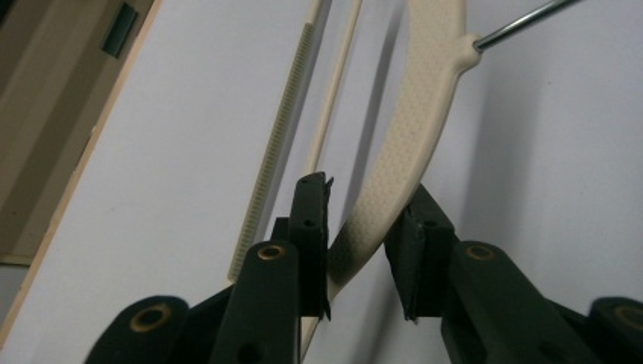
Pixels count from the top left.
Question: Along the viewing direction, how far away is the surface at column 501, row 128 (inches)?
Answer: approx. 4.8 inches

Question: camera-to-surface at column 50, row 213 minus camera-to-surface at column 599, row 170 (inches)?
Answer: approx. 41.7 inches

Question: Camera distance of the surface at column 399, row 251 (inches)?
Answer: approx. 3.3 inches

